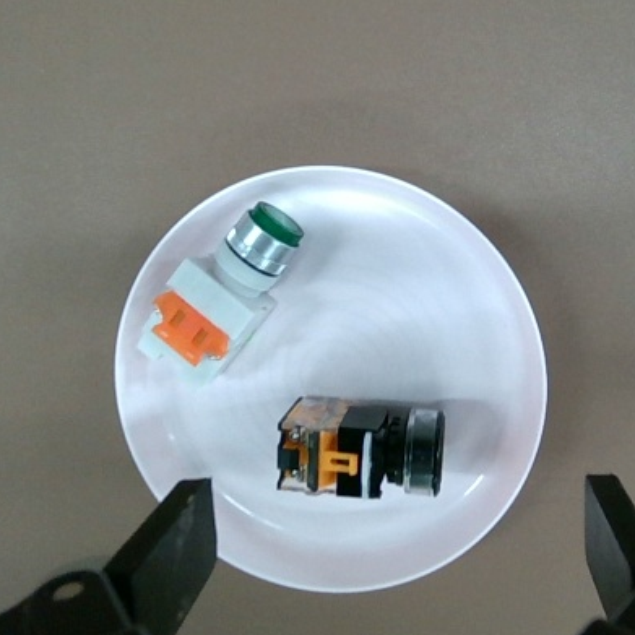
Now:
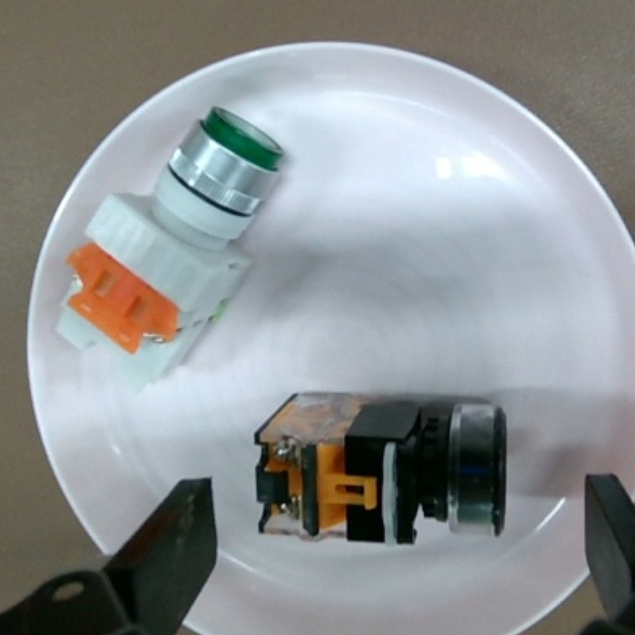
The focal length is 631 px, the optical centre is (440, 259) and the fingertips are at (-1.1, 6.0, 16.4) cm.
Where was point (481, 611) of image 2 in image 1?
[422, 548]
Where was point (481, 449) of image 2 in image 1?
[427, 438]
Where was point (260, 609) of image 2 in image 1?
[270, 547]
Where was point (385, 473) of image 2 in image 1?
[364, 452]
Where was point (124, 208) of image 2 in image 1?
[194, 269]
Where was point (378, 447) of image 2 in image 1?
[360, 434]
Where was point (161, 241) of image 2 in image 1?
[219, 292]
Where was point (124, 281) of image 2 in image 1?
[192, 318]
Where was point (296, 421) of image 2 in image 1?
[304, 416]
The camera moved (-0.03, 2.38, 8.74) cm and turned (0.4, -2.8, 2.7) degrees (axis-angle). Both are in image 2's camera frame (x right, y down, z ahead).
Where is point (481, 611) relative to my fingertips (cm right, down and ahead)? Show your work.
In image 1: (422, 548)
Lens distortion: small
Corrected for the turn = (422, 548) rotated by (-0.4, 2.8, -2.7) degrees = (467, 553)
Shift in y = 553 − 611 = -58 px
Pixels from centre = 553 − 259 = 294 px
Depth = (focal length × move down − pixels from centre × move ahead) / shift = (631 × 2.38 − 294 × 8.74) / (-58) = (1501.78 − 2569.56) / (-58) = -1067.78 / (-58) = 18.4 cm
Right of the camera = (x − centre x) × depth / focal length = (481 − 440) × 18.4 / 631 = 1.2 cm
Down from the camera = (y − centre y) × depth / focal length = (611 − 259) × 18.4 / 631 = 10.3 cm
From the fingertips = (right, down, depth) − fingertips = (1.2, 10.3, 18.4) − (-1.1, 6.0, 16.4) = (2.3, 4.3, 2.0) cm
Between the fingers? no
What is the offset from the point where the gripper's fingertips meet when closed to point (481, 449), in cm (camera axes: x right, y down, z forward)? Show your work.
In image 1: (427, 438)
Lens distortion: small
Corrected for the turn = (427, 438) rotated by (-0.4, 2.8, -2.7) degrees = (466, 443)
Shift in x = 466 − 481 = -15 px
Pixels from centre = 466 − 440 = 26 px
Depth = (focal length × move right − pixels from centre × move ahead) / shift = (631 × (-0.03) − 26 × 8.74) / (-15) = (-18.93 − 227.24) / (-15) = -246.17 / (-15) = 16.4 cm
Right of the camera = (x − centre x) × depth / focal length = (481 − 440) × 16.4 / 631 = 1.1 cm
Down from the camera = (y − centre y) × depth / focal length = (449 − 259) × 16.4 / 631 = 4.9 cm
From the fingertips = (right, down, depth) − fingertips = (1.1, 4.9, 16.4) − (-1.1, 6.0, 16.4) = (2.2, -1.1, 0.0) cm
Between the fingers? maybe
